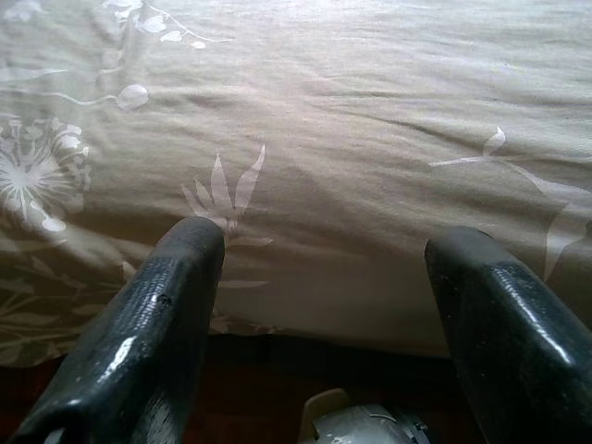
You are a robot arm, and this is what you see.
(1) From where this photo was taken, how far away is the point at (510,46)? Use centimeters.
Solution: 25.9 cm
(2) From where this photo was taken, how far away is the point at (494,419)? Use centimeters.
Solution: 6.9 cm
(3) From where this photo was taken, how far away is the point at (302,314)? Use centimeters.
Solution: 25.4 cm
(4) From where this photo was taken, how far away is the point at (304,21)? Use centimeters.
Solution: 28.0 cm
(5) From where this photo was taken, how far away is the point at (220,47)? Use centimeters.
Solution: 26.8 cm
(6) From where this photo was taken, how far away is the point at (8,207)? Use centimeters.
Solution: 22.7 cm
